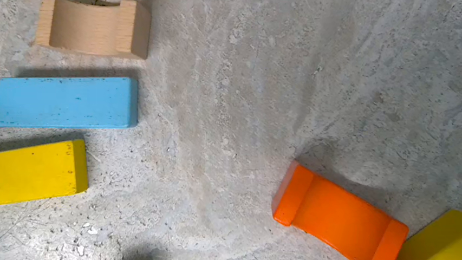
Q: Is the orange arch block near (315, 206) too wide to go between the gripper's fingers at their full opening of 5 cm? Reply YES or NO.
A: NO.
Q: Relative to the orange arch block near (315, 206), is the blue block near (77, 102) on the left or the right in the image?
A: left
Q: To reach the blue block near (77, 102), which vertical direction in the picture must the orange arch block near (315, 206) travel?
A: up
